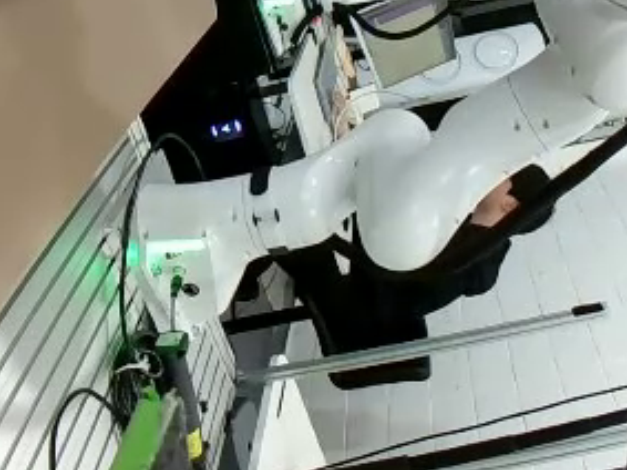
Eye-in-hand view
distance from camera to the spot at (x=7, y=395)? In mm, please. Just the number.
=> 693
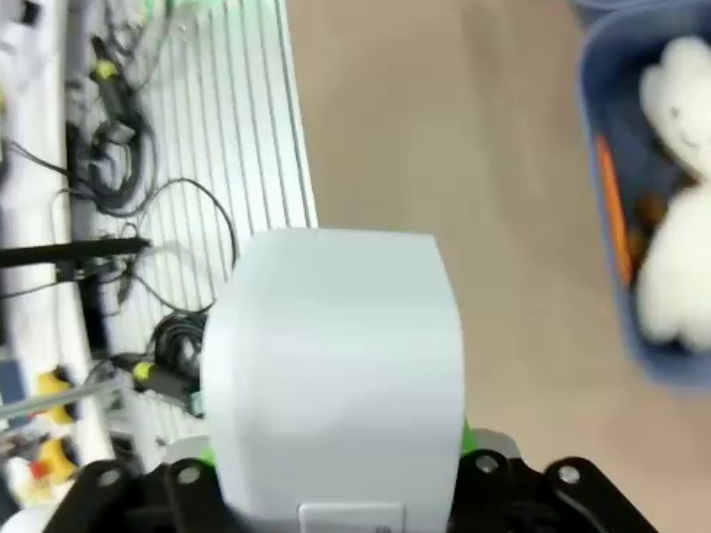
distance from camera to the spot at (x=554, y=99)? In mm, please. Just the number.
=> 346
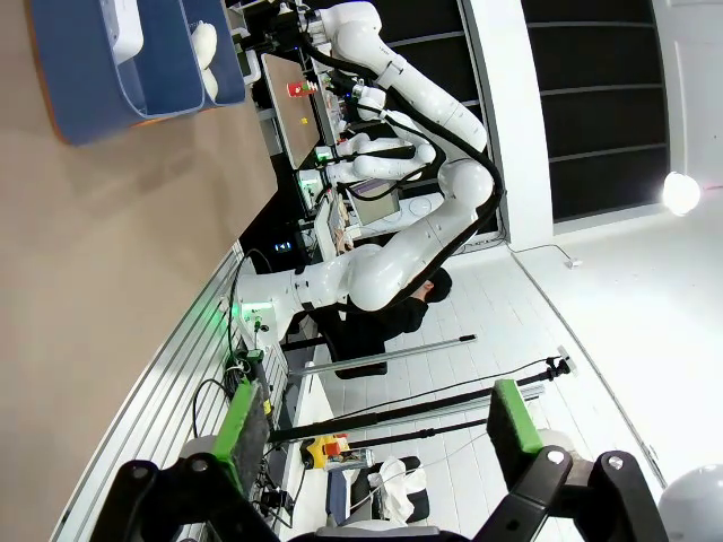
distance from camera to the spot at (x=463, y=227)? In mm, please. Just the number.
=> 913
